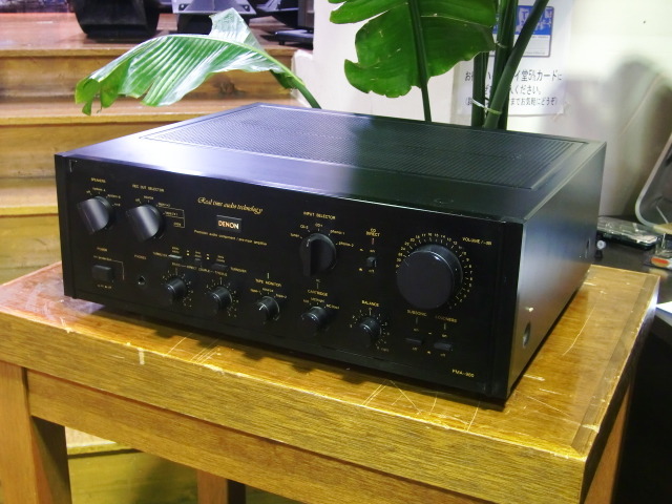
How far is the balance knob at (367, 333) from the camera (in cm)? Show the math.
Edges: (369, 316), (369, 347)
Real span ≈ 2.7 cm
Apparent span = 347 − 316 = 31 px
Focal length ≈ 890 px
Depth = focal length × real span / apparent span = 890 × 2.7 / 31 = 77.5 cm
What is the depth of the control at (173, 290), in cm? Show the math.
Edges: (174, 277), (174, 303)
Real span ≈ 2.5 cm
Apparent span = 303 − 277 = 26 px
Depth = focal length × real span / apparent span = 890 × 2.5 / 26 = 85.6 cm
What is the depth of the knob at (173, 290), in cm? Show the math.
Edges: (174, 277), (174, 303)
Real span ≈ 2.5 cm
Apparent span = 303 − 277 = 26 px
Depth = focal length × real span / apparent span = 890 × 2.5 / 26 = 85.6 cm
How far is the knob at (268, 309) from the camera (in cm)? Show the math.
Edges: (266, 296), (266, 323)
Real span ≈ 2.5 cm
Apparent span = 323 − 296 = 27 px
Depth = focal length × real span / apparent span = 890 × 2.5 / 27 = 82.4 cm
